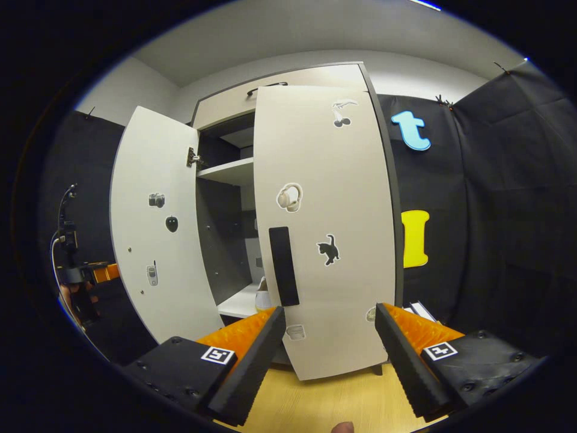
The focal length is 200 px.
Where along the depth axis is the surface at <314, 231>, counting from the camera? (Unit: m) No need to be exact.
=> Roughly 0.36 m
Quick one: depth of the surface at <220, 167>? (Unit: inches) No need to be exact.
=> Roughly 19 in
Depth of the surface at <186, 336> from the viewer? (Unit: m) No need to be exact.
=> Roughly 0.34 m
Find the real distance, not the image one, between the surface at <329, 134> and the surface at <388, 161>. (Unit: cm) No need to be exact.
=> Roughly 14 cm
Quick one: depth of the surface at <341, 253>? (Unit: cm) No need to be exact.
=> Roughly 35 cm
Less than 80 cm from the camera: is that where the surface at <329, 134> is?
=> Yes
